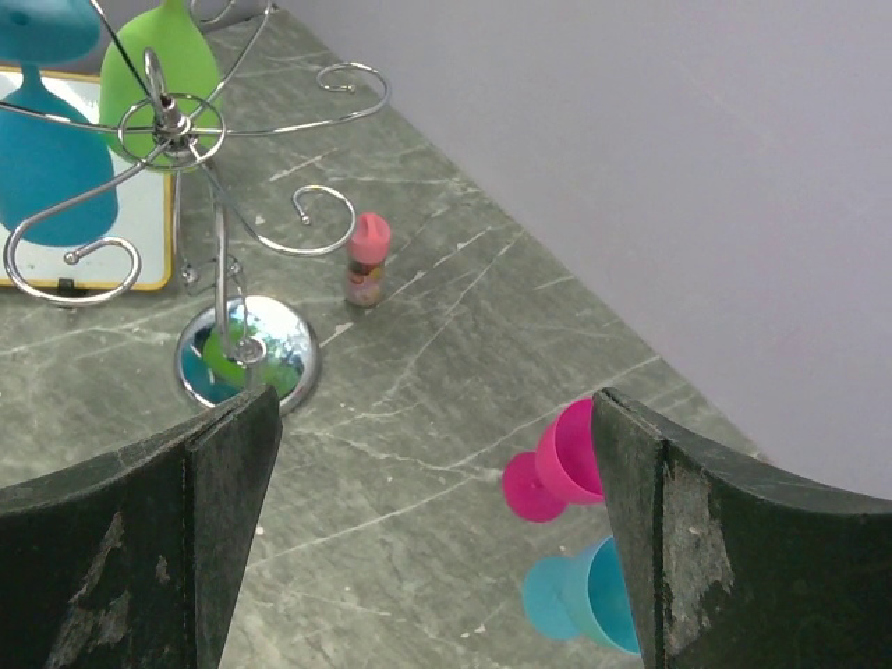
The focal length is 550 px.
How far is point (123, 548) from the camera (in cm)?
7.6
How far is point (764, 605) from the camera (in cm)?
7.0
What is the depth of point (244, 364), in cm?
55.5
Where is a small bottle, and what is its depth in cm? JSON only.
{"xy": [370, 243], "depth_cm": 53.6}
